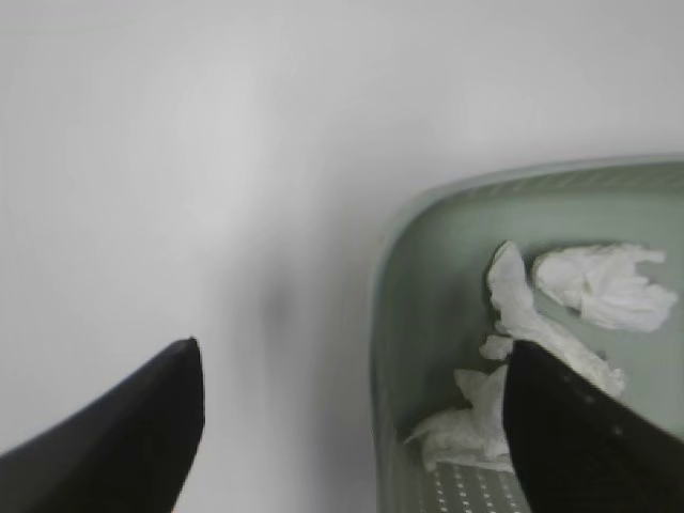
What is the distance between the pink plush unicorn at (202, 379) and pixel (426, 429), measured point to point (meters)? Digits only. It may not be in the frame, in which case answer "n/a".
n/a
